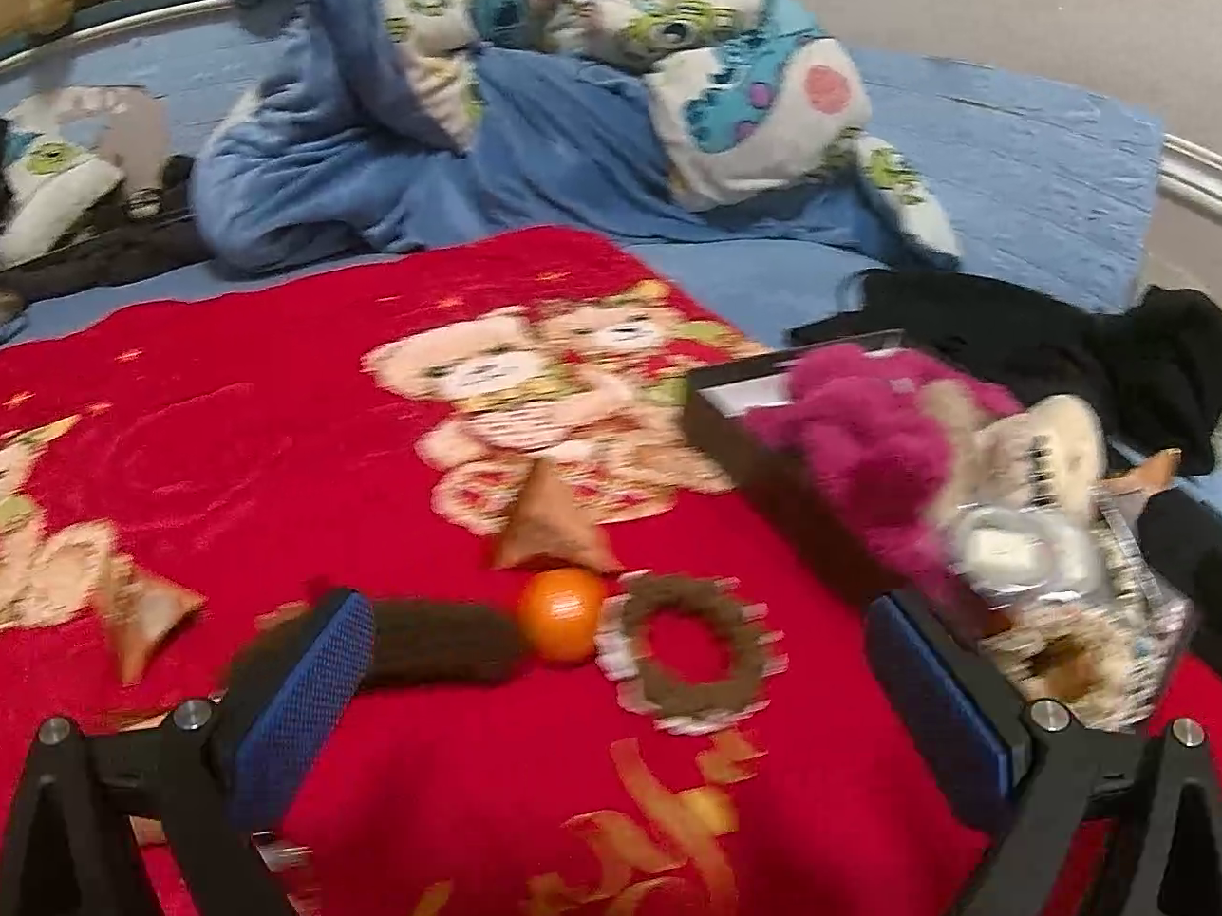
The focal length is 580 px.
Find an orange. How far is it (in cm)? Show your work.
Pixel: (561, 602)
Edge pixels: (518, 607), (598, 621)
Span in pixels = sqrt((598 - 518)**2 + (621 - 607)**2) = 81 px
True span ~ 3.1 cm
Distance = focal length * true span / span in pixels = 580 * 3.1 / 81 = 22.2 cm
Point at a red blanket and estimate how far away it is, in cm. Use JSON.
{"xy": [345, 426], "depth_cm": 34.3}
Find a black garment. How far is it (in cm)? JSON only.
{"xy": [1031, 345], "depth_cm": 37.4}
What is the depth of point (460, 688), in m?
0.196
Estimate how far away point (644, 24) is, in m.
0.802
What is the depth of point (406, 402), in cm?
37.2
